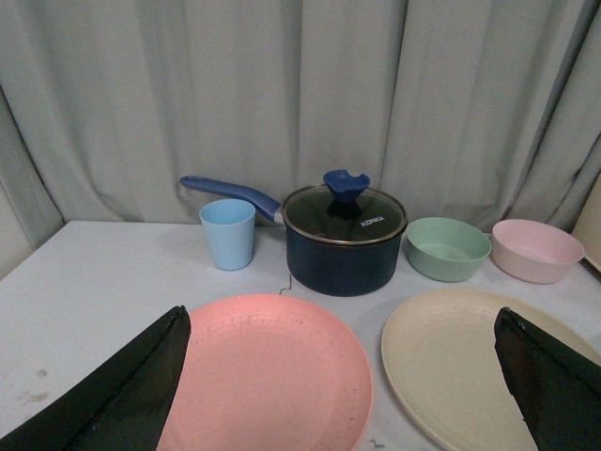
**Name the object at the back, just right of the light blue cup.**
dark blue pot with lid

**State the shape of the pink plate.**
round

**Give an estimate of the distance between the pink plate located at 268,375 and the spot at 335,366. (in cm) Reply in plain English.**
Just about 7.1cm.

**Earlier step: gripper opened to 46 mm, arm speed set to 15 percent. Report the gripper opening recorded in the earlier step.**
46 mm

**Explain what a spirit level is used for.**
A spirit level is used to check whether a surface is perfectly horizontal or vertical.

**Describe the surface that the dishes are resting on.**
a white tabletop

